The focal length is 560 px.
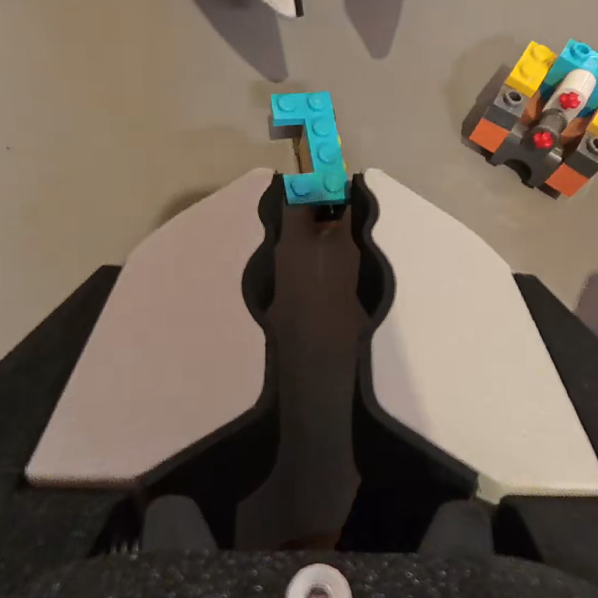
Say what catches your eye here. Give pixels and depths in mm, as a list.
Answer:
- small model [554,118]: 136 mm

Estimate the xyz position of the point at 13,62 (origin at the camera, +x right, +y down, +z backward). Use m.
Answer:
(-0.089, -0.075, -0.167)

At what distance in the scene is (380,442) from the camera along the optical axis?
7.5cm

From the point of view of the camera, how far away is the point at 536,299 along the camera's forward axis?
3.56 inches

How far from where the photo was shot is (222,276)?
94 mm

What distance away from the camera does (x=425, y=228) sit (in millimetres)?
105

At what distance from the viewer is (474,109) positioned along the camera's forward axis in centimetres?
15.8

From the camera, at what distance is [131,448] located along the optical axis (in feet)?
0.233

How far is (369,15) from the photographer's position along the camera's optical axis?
0.533 feet

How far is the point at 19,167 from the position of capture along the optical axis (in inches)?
6.48

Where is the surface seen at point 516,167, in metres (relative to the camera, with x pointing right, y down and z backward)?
(0.064, -0.040, -0.157)
